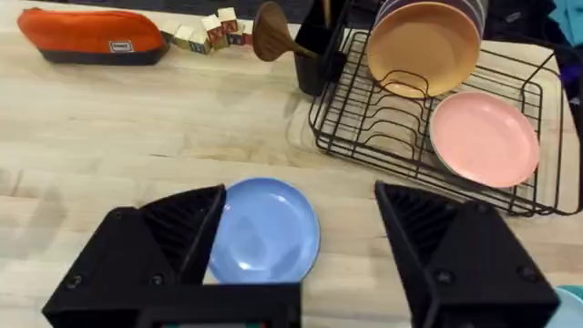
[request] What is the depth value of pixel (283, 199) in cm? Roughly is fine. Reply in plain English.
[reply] The camera is separated from pixel (283, 199) by 53 cm.
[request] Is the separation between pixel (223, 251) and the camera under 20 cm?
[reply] no
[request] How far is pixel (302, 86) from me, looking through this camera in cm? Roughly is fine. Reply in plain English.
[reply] The range from the camera to pixel (302, 86) is 57 cm.
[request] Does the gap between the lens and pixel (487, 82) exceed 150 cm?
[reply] no
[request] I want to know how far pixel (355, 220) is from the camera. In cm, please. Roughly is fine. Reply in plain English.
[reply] From where the picture was taken, pixel (355, 220) is about 53 cm away.
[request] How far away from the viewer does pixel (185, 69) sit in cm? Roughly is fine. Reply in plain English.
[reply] In this image, the depth of pixel (185, 69) is roughly 63 cm.
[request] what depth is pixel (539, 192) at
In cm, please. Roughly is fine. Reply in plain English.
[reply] The camera is separated from pixel (539, 192) by 56 cm.
